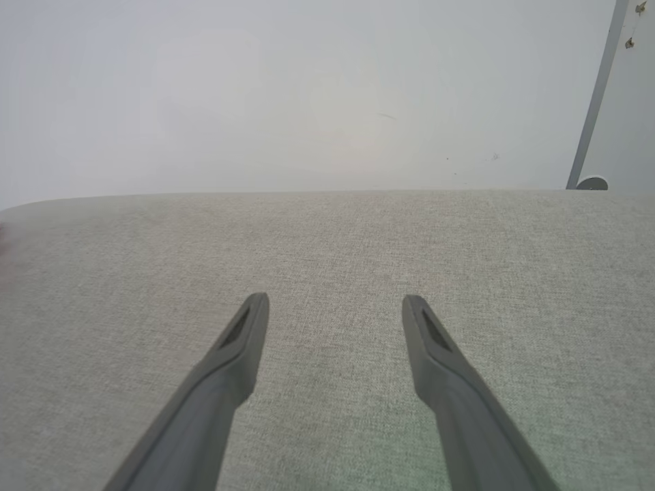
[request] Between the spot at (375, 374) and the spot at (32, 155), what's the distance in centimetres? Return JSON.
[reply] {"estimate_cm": 86.6}
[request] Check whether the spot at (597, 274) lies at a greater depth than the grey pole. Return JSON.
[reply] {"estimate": false}
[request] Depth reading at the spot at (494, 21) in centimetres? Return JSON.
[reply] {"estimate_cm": 37.6}
